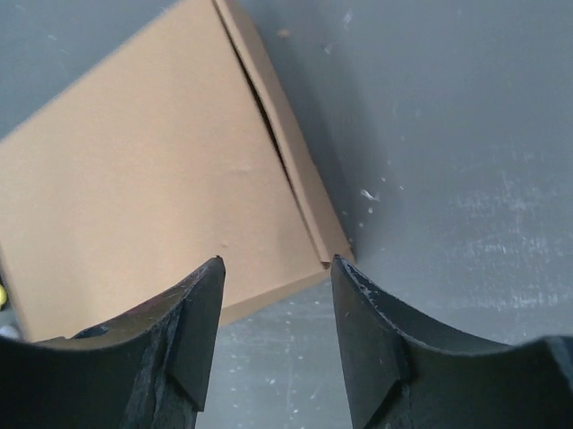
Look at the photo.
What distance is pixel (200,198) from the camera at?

The camera sees pixel (200,198) at a depth of 21.2 cm.

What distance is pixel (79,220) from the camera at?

The camera sees pixel (79,220) at a depth of 24.7 cm.

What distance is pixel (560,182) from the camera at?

The camera sees pixel (560,182) at a depth of 20.2 cm.

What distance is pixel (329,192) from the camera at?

The camera sees pixel (329,192) at a depth of 25.0 cm.

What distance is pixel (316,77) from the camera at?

The camera sees pixel (316,77) at a depth of 24.8 cm.

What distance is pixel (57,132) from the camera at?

The camera sees pixel (57,132) at a depth of 24.8 cm.

